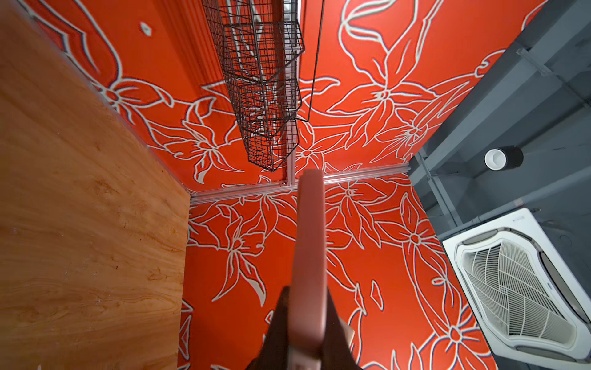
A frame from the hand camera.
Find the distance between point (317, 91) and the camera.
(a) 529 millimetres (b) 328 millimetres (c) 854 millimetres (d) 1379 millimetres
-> (a) 529 millimetres
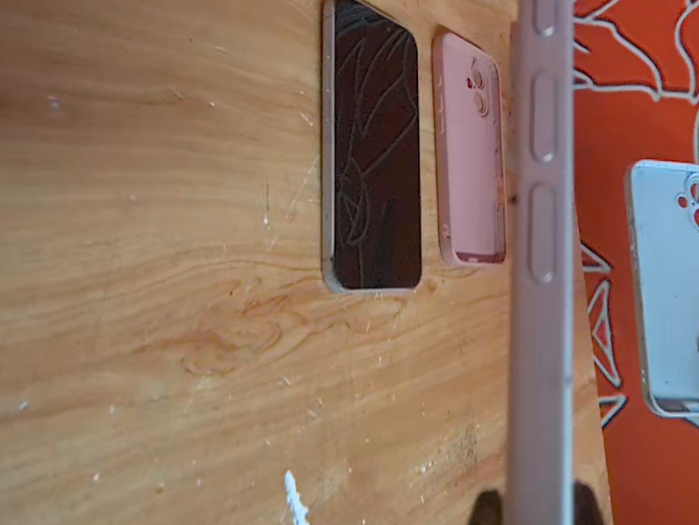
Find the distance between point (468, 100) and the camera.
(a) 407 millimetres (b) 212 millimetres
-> (a) 407 millimetres
